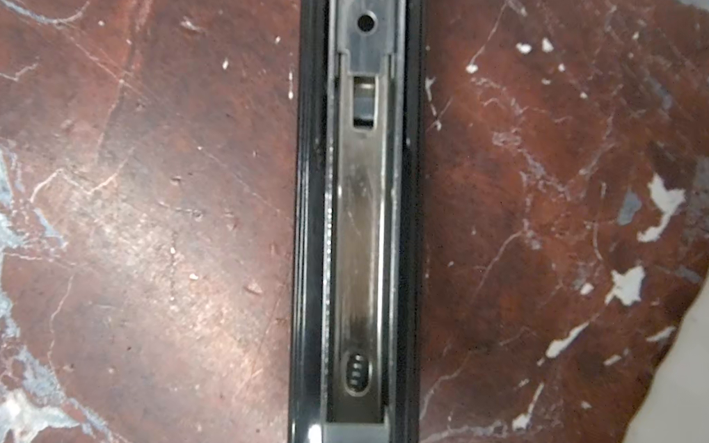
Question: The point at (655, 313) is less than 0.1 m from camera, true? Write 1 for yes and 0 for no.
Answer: 0

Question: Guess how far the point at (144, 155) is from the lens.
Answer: It's 0.129 m away.

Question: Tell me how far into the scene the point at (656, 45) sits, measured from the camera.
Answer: Roughly 0.125 m from the viewpoint.

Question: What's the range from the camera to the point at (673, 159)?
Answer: Roughly 0.128 m from the viewpoint.

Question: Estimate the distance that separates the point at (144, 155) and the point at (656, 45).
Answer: 0.141 m

